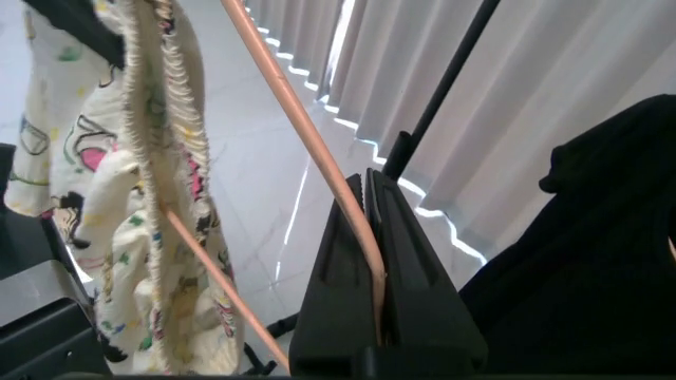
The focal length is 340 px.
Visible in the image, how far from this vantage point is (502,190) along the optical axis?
1.280 m

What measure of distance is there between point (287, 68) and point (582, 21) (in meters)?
1.542

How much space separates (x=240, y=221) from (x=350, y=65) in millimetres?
963

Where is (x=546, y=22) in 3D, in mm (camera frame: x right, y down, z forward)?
(645, -513, 1027)

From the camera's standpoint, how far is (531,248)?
0.567 metres

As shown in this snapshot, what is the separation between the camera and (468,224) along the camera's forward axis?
1439 mm

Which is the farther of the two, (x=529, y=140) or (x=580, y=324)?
(x=529, y=140)

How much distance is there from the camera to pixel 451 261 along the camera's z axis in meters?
1.404

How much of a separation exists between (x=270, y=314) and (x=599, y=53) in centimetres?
124.1

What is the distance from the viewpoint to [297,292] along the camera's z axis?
1.166m

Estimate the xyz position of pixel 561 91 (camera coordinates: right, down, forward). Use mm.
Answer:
(701, -308, 1045)

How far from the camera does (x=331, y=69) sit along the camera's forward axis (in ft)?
5.991

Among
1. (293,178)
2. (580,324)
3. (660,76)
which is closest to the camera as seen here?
(580,324)

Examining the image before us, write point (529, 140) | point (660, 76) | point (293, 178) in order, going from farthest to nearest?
1. point (293, 178)
2. point (529, 140)
3. point (660, 76)

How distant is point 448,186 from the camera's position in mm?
1489

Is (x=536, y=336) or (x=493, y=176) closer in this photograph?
(x=536, y=336)

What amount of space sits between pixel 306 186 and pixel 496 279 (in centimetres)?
98.2

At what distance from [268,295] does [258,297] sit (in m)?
0.036

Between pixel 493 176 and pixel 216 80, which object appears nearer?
pixel 493 176

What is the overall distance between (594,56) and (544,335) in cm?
88.7

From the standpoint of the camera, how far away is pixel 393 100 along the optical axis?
1.599m

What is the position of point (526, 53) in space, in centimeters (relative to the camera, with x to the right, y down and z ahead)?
(62.1, -44.6, 109.6)

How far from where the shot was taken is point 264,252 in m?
1.240
